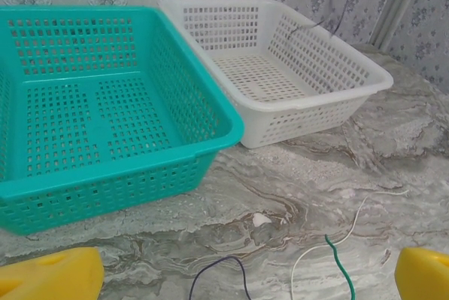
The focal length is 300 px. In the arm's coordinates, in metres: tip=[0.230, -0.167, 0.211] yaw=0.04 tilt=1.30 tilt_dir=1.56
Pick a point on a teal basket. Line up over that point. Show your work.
Teal basket: at (116, 120)
Spot straight below the gripper: below the image
Error right in the image ~ -0.159 m
Error up in the image ~ 0.299 m
Image right, in the arm's axes = (cos(yaw), sin(yaw)) = (cos(0.04), sin(0.04)) = (0.999, 0.040)
Image up, in the arm's axes = (-sin(yaw), cos(yaw)) = (-0.040, 0.999)
Move = error right * image right + error up * image up = -0.159 * (0.999, 0.040) + 0.299 * (-0.040, 0.999) = (-0.171, 0.292) m
Goal = tip + move = (0.230, -0.167) + (-0.171, 0.292) = (0.059, 0.125) m
Distance to move = sqrt((-0.171)**2 + 0.292**2) = 0.338 m
Lined up before moving (within 0.02 m)? 0.338 >= 0.02, so no
